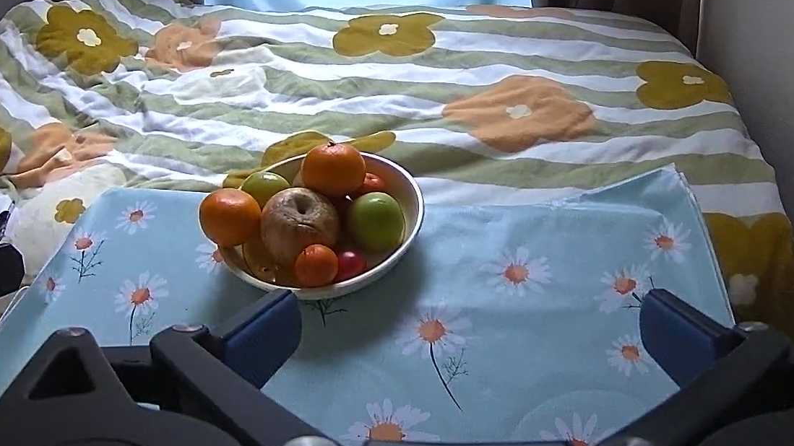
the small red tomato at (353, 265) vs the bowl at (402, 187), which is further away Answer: bowl
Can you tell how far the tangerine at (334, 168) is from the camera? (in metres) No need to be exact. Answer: 0.49
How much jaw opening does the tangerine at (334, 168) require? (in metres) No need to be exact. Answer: 0.06
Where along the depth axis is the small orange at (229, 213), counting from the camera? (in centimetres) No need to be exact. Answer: 44
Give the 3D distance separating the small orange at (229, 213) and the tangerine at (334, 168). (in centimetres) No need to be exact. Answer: 11
